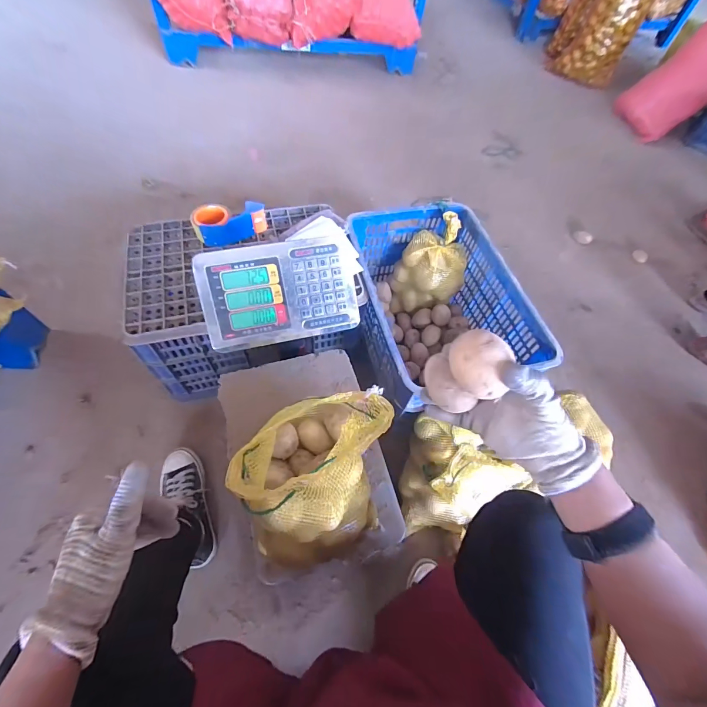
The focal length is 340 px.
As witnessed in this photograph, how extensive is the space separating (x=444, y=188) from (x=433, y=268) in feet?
2.751

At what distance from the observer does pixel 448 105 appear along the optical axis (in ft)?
6.061

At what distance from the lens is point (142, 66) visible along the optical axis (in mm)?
1808

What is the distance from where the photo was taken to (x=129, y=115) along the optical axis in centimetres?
159.9

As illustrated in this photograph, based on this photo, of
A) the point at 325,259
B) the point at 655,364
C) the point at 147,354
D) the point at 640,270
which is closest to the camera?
the point at 325,259

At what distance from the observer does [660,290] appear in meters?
1.267

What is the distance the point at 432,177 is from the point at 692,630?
166.5 centimetres

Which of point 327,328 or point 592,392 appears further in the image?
point 592,392

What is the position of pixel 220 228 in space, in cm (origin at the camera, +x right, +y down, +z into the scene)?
(-29.7, -27.8, 75.6)

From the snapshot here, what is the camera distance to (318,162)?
5.022 feet

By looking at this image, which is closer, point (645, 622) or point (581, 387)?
point (645, 622)

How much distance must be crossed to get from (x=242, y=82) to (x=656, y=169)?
2.060 m

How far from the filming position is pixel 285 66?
1.895m

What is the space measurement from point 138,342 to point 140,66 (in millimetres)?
2024

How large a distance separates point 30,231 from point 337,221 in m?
1.275

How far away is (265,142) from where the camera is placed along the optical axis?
5.206ft

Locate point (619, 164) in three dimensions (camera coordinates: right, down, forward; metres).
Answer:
(1.182, -0.841, 1.505)

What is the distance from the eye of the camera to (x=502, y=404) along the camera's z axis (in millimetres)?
329

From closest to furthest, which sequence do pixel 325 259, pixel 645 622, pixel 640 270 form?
pixel 645 622 → pixel 325 259 → pixel 640 270

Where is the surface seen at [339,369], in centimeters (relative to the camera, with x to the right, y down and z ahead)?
(-2.7, 3.2, 66.9)

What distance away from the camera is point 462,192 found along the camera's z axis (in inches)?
59.39

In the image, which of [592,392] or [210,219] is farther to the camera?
[592,392]

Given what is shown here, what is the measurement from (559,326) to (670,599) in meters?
1.017
